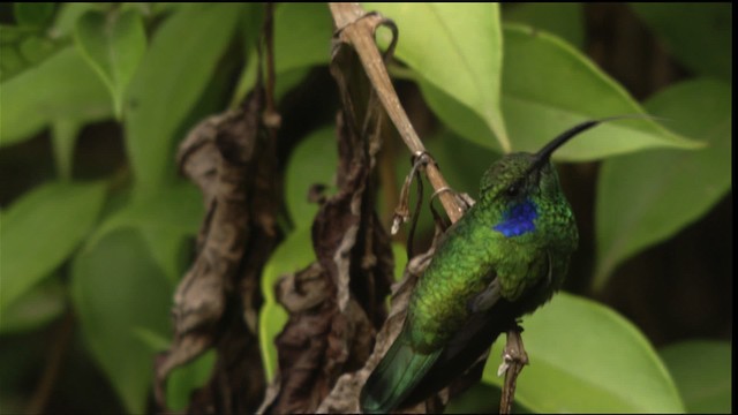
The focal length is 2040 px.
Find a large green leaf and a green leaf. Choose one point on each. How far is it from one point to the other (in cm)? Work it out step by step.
Large green leaf: at (552, 103), depth ≈ 47.8 cm
Green leaf: at (664, 176), depth ≈ 53.0 cm
Gap across the image ≈ 3.8 cm
Depth gap = 53.0 − 47.8 = 5.2 cm
Distance = √(gap across the image² + depth gap²) = √(3.8² + 5.2²) = 6.4 cm
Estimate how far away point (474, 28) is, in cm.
42.5
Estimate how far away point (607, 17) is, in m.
0.648
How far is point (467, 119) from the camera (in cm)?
48.7
